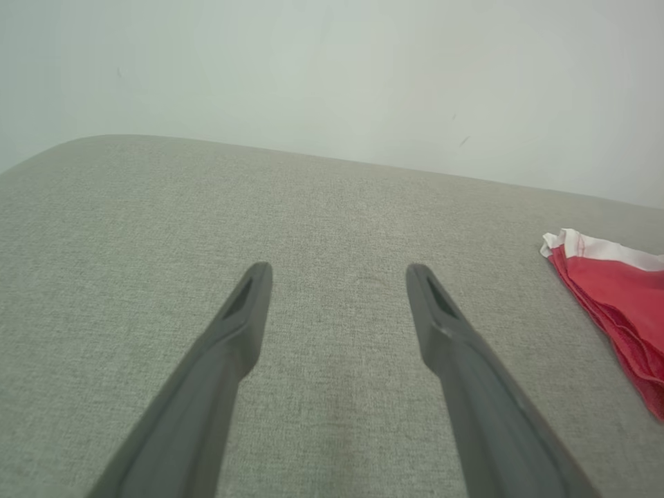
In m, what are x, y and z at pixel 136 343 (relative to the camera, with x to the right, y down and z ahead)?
(-0.108, 0.052, 0.179)

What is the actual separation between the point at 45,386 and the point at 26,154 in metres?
0.669

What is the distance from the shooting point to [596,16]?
50.6 cm

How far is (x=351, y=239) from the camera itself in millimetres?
272

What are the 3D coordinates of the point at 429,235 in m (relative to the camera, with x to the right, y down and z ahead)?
(0.084, -0.012, 0.292)

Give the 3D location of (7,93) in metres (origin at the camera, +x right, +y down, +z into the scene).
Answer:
(-0.555, -0.268, 0.543)

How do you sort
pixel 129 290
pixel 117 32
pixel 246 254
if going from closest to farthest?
pixel 129 290
pixel 246 254
pixel 117 32

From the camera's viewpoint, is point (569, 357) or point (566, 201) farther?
point (566, 201)

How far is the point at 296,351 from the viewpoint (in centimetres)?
18.8

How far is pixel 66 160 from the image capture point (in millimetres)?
348

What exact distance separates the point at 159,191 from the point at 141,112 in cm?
36.6

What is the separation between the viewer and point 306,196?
1.056 ft

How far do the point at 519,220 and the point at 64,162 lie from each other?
1.559 ft

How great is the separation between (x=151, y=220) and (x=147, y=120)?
412mm

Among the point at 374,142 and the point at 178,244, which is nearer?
the point at 178,244

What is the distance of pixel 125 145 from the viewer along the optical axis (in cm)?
39.1

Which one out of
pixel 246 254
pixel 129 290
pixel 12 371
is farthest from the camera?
pixel 246 254

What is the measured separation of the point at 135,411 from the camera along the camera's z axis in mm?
152

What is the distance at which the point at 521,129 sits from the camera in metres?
0.601

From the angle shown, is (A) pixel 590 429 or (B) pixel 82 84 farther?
(B) pixel 82 84

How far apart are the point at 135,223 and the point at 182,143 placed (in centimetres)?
19.2

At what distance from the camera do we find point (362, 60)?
0.537m

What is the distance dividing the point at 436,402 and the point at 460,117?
0.542 meters
